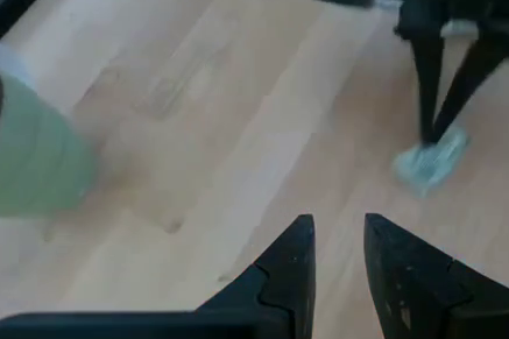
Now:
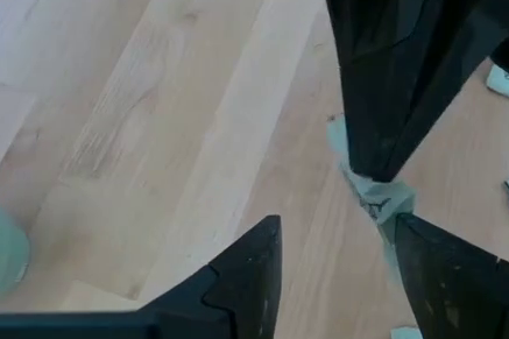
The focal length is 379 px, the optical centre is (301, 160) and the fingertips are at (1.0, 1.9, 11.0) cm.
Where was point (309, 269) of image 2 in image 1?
[339, 238]
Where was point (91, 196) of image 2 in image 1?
[156, 134]
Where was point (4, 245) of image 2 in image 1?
[73, 165]
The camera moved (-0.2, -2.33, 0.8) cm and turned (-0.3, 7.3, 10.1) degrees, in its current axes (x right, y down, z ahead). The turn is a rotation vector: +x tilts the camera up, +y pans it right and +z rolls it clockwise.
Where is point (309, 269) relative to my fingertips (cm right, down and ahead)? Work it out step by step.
Same point in image 1: (339, 238)
Lens distortion: small
Corrected for the turn = (339, 238) rotated by (0.3, -7.3, -10.1) degrees = (304, 232)
Parallax in y = 232 - 269 = -37 px
Pixels from centre = 232 - 160 = 72 px
Depth = (focal length * move down - pixels from centre * move ahead) / parallax = (379 * (-2.33) - 72 * 0.8) / (-37) = (-883.07 - 57.6) / (-37) = -940.67 / (-37) = 25.4 cm
Right of the camera = (x - centre x) * depth / focal length = (309 - 301) * 25.4 / 379 = 0.5 cm
Down from the camera = (y - centre y) * depth / focal length = (269 - 160) * 25.4 / 379 = 7.3 cm
From the fingertips = (right, down, depth) - fingertips = (0.5, 7.3, 25.4) - (1.0, 1.9, 11.0) = (-0.5, 5.4, 14.4) cm
If I closed now, would that point be between the fingertips? no
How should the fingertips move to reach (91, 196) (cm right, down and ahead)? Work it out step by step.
Same point in image 1: (156, 134)
Lens distortion: small
Corrected for the turn = (156, 134) rotated by (0.3, -7.3, -10.1) degrees = (95, 162)
Parallax in y = 162 - 196 = -34 px
Pixels from centre = 162 - 160 = 2 px
Depth = (focal length * move down - pixels from centre * move ahead) / parallax = (379 * (-2.33) - 2 * 0.8) / (-34) = (-883.07 - 1.6) / (-34) = -884.67 / (-34) = 26.0 cm
Right of the camera ≈ -14.6 cm
Down from the camera ≈ 2.5 cm
From the fingertips = (right, down, depth) - fingertips = (-14.6, 2.5, 26.0) - (1.0, 1.9, 11.0) = (-15.6, 0.6, 15.0) cm
If I closed now, would that point be between the fingertips? no
